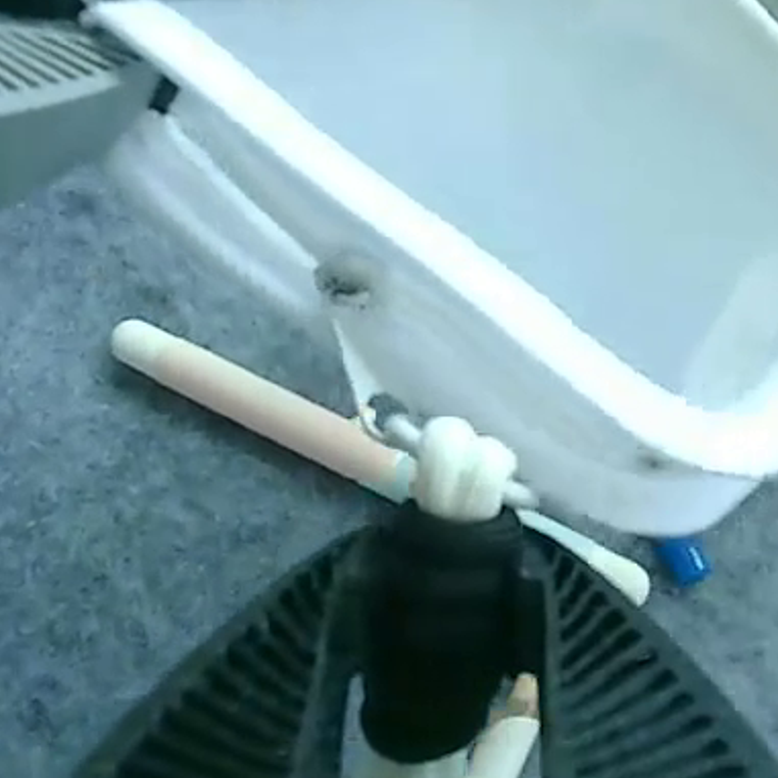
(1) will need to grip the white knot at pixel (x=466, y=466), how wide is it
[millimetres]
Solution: 13 millimetres
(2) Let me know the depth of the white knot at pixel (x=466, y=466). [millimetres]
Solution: 120 millimetres
